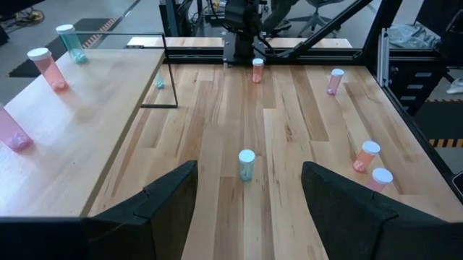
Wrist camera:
**Question:** how far to strafe and how far to raise or lower to aim at the pink bottle near x=39, y=55
[inches]
**Answer:** 11.7 inches left; 1.8 inches up

**Question:** How far must the jaws travel forward to reach the level of the white cap near x=383, y=178 (inches)?
**Answer:** 8.1 inches

**Question:** if the hand moves 4.2 inches straight ahead, does it still fall short of the pink bottle near x=39, y=55
Write 1 for yes and 0 for no.
**Answer:** 1

**Question:** If the end effector should aim straight at the white cap near x=383, y=178, what in-plane move is needed (inches)?
**Answer:** 8.3 inches right; 5.0 inches down

